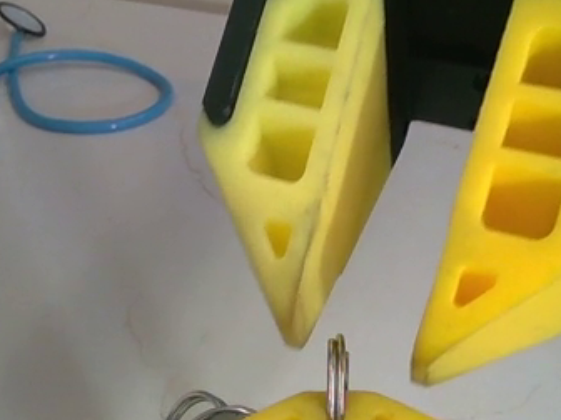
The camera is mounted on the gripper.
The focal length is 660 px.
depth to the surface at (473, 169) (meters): 0.097
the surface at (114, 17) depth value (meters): 0.655
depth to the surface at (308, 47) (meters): 0.111
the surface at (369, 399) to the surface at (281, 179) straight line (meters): 0.044
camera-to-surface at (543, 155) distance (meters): 0.095
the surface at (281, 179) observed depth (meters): 0.117
